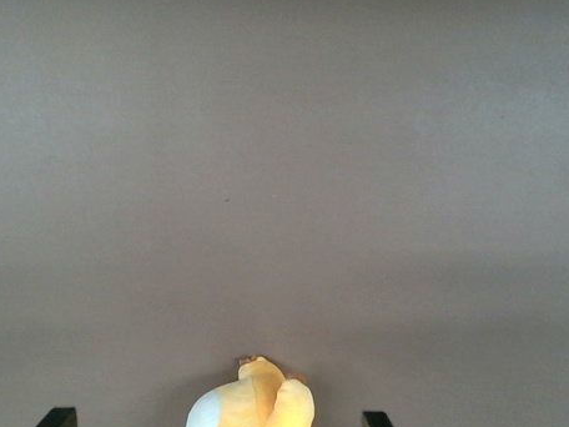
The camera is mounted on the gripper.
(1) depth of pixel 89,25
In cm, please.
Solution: The depth is 50.9 cm.
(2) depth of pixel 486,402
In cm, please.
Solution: The depth is 55.2 cm.
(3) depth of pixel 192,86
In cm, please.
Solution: The depth is 51.6 cm.
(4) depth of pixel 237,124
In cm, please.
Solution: The depth is 52.0 cm.
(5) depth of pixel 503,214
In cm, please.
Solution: The depth is 53.7 cm.
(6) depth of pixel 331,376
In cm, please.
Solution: The depth is 53.9 cm.
